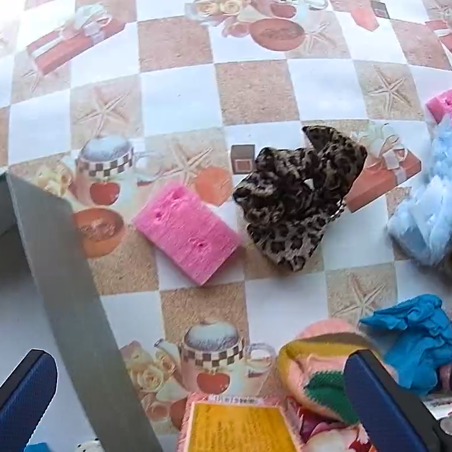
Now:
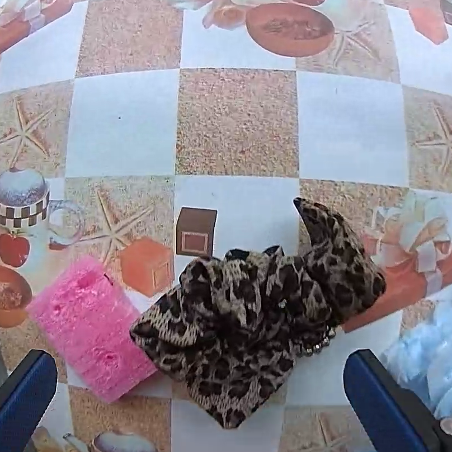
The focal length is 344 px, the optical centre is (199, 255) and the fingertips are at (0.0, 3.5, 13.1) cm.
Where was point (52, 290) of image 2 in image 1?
[152, 205]
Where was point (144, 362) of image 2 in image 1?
[227, 242]
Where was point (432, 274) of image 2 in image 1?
[398, 170]
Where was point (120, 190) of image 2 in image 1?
[188, 139]
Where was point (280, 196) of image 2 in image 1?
[290, 132]
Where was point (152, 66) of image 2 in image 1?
[195, 63]
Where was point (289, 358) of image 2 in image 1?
[322, 218]
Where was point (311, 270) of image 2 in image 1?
[323, 156]
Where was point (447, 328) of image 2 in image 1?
[419, 194]
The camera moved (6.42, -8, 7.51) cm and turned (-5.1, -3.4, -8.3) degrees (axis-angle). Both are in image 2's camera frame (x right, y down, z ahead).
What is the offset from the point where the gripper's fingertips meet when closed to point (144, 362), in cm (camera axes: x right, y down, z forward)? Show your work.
In image 1: (227, 242)
Lens distortion: small
Corrected for the turn = (227, 242) rotated by (5.1, 3.4, 8.3) degrees = (252, 217)
Shift in y = 217 - 362 = -145 px
Pixels from centre = 217 - 255 = -38 px
Depth = (focal length * move down - pixels from centre * move ahead) / shift = (344 * (-8) - (-38) * 7.51) / (-145) = (-2752 - (-285.38)) / (-145) = -2466.62 / (-145) = 17.0 cm
Right of the camera ≈ -2.9 cm
Down from the camera ≈ 5.5 cm
Offset = (right, down, depth) - fingertips = (-2.9, 5.5, 17.0) - (0.0, 3.5, 13.1) = (-2.9, 2.0, 3.9) cm
Would closing now pinch that exact spot? no
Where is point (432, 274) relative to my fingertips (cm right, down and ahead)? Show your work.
In image 1: (398, 170)
Lens distortion: too large to triangulate
Depth by eye ≈ 16.4 cm
Right of the camera ≈ 13.3 cm
Down from the camera ≈ 1.1 cm
Offset = (right, down, depth) - fingertips = (13.3, 1.1, 16.4) - (0.0, 3.5, 13.1) = (13.3, -2.4, 3.3) cm
Would closing now pinch that exact spot? no
